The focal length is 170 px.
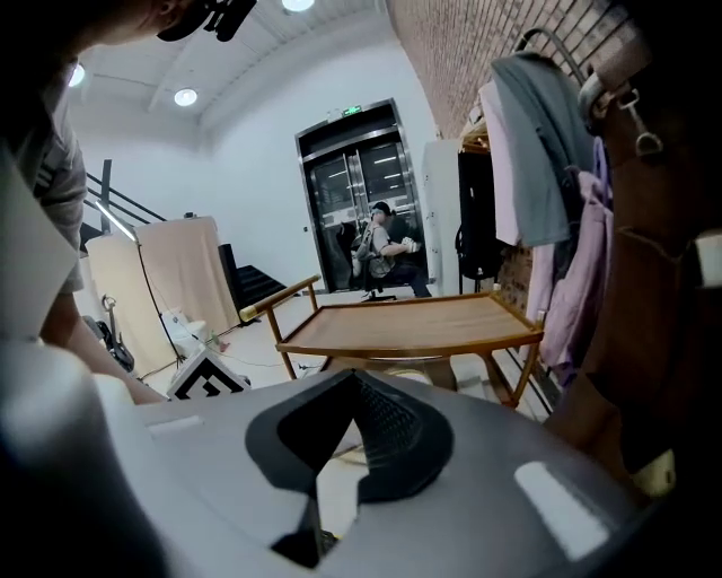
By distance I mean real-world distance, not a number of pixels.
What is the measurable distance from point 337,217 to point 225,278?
2.141m

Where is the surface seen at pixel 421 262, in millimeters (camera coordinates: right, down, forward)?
(1060, -405, 2720)

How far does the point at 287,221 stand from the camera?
3010 millimetres

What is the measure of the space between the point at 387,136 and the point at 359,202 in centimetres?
123.7

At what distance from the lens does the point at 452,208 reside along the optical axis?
4.974 ft

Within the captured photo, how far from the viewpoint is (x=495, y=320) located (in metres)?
0.363

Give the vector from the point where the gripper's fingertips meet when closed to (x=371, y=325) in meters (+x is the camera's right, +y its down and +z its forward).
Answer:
(0.048, 0.058, 0.377)

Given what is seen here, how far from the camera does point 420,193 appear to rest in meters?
2.345

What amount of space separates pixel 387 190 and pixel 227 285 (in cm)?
299.0

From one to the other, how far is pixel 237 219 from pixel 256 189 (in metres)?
0.828

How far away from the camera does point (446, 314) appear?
45.8 centimetres

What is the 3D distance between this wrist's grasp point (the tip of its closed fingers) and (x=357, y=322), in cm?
42.0

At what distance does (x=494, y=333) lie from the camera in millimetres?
313

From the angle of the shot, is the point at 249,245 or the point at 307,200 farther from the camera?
the point at 249,245

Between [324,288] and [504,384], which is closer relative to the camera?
[504,384]

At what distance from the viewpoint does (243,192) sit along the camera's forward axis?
297.7 cm

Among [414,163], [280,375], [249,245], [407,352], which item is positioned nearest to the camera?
[407,352]

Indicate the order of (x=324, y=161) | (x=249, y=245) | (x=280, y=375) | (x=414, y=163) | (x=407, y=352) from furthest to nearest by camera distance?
(x=249, y=245), (x=324, y=161), (x=414, y=163), (x=280, y=375), (x=407, y=352)

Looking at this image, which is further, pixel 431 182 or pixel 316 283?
pixel 316 283

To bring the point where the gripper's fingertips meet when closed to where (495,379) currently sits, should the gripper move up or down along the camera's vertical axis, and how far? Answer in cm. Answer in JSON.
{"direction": "down", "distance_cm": 22.6}

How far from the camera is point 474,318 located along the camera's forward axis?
15.56 inches

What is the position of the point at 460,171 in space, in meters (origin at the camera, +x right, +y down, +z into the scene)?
(0.583, -0.653, 0.769)

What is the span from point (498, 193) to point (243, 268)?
4.086 m

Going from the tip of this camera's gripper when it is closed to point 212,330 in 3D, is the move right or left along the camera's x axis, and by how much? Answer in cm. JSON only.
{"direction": "left", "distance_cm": 206.0}

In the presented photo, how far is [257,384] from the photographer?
114.6 cm

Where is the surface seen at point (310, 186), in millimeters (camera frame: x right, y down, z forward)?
(-860, -1851, 2845)

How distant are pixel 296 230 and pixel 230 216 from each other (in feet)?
5.916
